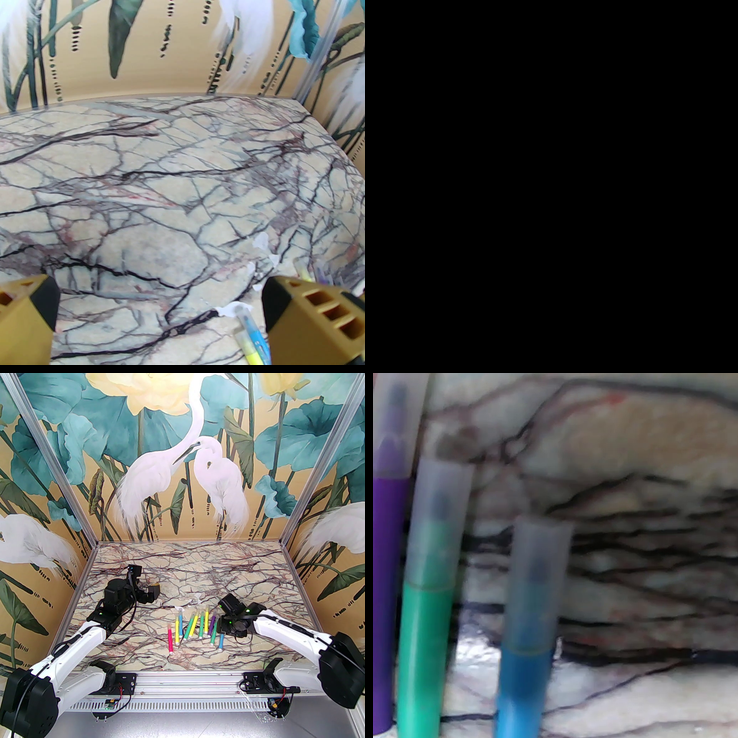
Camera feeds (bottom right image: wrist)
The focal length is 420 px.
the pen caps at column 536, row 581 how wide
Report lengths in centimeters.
about 1.5cm
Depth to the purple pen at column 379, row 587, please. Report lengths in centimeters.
about 11.8cm
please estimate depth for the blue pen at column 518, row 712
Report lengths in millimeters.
about 119mm
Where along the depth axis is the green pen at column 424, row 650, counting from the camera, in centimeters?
about 11.9cm
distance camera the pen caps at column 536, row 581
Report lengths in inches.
about 4.4in
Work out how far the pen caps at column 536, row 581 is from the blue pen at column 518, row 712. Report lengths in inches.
about 1.7in
